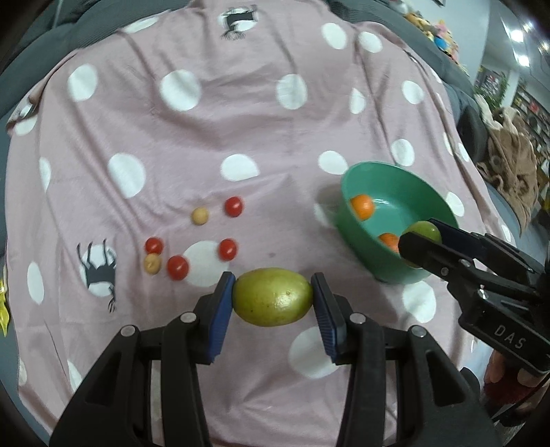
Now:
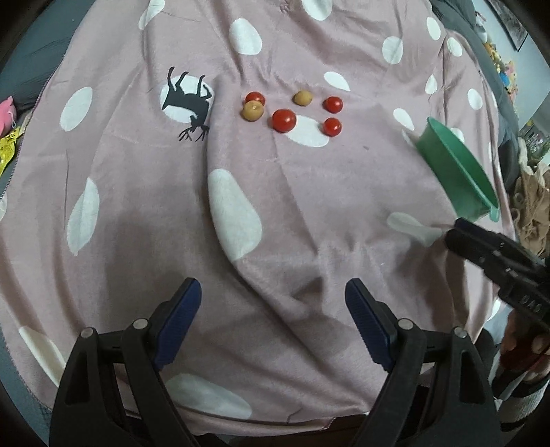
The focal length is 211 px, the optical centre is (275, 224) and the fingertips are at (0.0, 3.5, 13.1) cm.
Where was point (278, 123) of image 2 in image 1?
[173, 272]
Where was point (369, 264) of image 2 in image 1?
[249, 418]
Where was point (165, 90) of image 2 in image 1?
[82, 271]
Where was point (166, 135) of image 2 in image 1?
[99, 310]
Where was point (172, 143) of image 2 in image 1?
[105, 316]
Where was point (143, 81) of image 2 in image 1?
[66, 259]
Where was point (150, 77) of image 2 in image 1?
[69, 255]
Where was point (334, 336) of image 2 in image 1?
out of view
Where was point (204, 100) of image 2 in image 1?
[112, 268]
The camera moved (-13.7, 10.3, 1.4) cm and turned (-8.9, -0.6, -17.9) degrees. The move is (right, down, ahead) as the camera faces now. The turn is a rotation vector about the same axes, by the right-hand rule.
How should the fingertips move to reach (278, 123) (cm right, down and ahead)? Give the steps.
Same point in image 1: (173, 272)
Lens distortion: too large to triangulate
Estimated depth: about 22.6 cm
Right of the camera: about 0.4 cm
Down from the camera: about -11.8 cm
From the fingertips = (right, down, depth) - fingertips = (0.4, -11.8, 22.6) - (0.0, 3.5, 13.1) = (0.4, -15.3, 9.5) cm
Between the fingers? no
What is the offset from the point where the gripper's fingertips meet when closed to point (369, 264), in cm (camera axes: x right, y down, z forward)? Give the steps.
Same point in image 1: (249, 418)
Lens distortion: too large to triangulate
Estimated depth: about 13.8 cm
Right of the camera: about 6.7 cm
Down from the camera: about 2.8 cm
From the fingertips = (right, down, depth) - fingertips = (6.7, 2.8, 13.8) - (0.0, 3.5, 13.1) = (6.7, -0.7, 0.7) cm
Between the fingers? no
